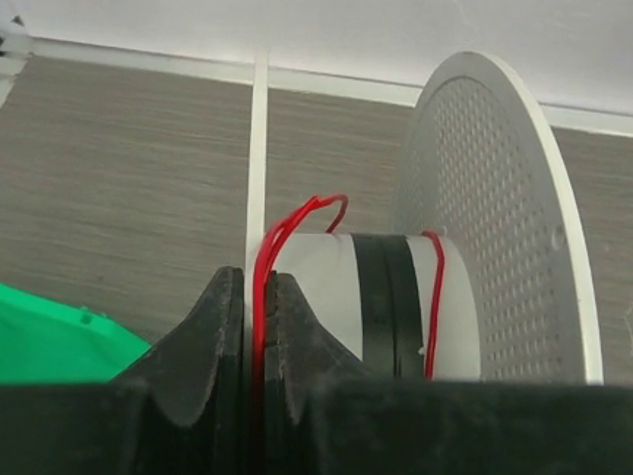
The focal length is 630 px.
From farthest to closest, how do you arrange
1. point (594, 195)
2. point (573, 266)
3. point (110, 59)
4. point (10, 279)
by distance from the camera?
1. point (110, 59)
2. point (594, 195)
3. point (10, 279)
4. point (573, 266)

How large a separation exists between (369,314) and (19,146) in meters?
0.466

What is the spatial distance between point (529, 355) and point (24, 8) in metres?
0.605

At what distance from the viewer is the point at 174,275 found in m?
0.480

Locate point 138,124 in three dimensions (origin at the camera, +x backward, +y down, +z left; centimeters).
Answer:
(-55.0, -10.1, 16.0)

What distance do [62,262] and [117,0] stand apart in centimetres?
24.7

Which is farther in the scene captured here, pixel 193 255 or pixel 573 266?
pixel 193 255

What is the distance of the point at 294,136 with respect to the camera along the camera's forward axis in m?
0.541

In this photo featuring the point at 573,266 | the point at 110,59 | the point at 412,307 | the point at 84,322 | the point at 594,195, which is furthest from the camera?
the point at 110,59

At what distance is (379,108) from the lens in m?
0.554

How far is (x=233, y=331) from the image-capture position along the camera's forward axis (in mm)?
105

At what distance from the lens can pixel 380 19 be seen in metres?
0.519

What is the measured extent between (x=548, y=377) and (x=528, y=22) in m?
0.426

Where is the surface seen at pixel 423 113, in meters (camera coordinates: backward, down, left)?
(-0.219, -0.043, -0.036)

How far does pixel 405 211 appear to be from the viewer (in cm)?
23.9

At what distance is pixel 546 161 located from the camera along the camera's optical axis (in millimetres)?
139

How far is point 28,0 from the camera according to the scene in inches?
22.55

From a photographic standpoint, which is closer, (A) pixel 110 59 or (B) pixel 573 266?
(B) pixel 573 266

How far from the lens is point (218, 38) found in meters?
0.572

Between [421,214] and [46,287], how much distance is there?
0.357 m

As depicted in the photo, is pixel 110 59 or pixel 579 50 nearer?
pixel 579 50

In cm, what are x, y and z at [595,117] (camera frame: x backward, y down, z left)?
(-54.5, -10.1, -23.2)

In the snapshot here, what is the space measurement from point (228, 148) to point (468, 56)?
1.225 feet
